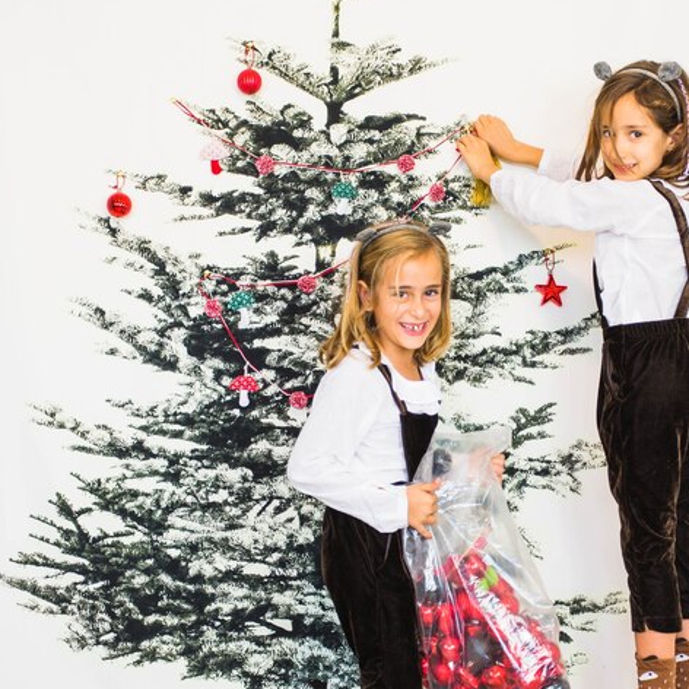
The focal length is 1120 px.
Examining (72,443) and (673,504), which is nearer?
(673,504)

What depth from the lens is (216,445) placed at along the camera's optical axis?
2.42m

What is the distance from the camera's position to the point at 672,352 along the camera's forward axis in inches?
81.2

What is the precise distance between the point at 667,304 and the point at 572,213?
25cm

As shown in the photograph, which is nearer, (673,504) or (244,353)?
(673,504)

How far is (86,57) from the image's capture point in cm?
245

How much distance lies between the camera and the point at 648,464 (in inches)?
80.3

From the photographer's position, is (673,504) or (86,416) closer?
(673,504)

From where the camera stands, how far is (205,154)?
2.43 metres

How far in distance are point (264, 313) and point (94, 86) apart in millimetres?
612

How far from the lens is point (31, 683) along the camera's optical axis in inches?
95.4

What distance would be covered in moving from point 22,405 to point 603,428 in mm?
1236

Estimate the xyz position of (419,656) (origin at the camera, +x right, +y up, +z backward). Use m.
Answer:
(0.14, -0.59, -2.09)

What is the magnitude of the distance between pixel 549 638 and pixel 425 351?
24.4 inches

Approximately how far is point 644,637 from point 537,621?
0.20m

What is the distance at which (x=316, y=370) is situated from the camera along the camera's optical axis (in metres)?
2.42

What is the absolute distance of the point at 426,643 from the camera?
205 cm

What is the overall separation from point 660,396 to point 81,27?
145 cm

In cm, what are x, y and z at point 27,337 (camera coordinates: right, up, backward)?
(-69, 1, -244)

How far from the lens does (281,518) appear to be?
2.42 meters

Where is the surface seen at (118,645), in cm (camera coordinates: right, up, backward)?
(-49, -65, -242)
